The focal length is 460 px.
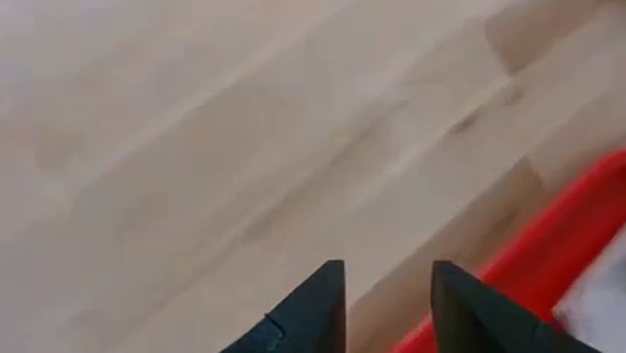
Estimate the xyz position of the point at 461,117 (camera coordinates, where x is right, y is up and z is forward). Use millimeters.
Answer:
(89, 35, 270)

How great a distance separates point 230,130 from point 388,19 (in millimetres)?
108

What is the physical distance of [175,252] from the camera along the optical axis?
236 millimetres

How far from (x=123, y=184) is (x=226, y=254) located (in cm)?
6.1

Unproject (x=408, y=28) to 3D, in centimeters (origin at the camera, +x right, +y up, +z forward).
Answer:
(5.5, 8.4, 26.2)

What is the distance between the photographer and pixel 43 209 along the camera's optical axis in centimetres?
22.4

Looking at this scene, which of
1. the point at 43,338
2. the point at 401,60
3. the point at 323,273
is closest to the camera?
the point at 323,273

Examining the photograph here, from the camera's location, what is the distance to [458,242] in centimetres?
26.9

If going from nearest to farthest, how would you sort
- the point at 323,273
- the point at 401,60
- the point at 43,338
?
the point at 323,273 → the point at 43,338 → the point at 401,60

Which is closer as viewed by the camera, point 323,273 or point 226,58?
point 323,273

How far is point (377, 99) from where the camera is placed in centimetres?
25.8

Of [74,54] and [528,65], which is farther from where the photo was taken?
[528,65]

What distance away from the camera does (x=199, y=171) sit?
0.24m

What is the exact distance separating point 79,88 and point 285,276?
136mm

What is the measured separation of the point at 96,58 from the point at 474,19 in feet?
0.68

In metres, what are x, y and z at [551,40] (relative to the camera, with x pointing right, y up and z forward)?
(0.152, 0.087, 0.283)

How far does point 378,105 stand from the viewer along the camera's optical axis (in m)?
0.26

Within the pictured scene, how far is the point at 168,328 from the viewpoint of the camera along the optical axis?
9.26 inches

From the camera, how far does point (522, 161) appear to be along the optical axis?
279 mm

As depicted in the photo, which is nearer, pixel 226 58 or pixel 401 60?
pixel 226 58

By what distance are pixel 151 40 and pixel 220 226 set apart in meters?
0.10

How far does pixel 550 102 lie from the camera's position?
28.3cm

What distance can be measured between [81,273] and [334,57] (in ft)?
0.55
